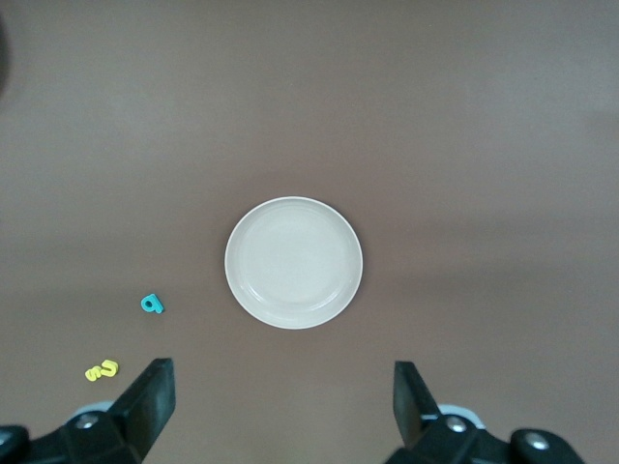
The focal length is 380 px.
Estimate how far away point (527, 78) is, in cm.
50.3
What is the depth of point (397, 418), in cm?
14.2
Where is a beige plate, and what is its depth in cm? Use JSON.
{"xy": [294, 262], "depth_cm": 55.9}
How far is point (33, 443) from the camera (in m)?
0.104
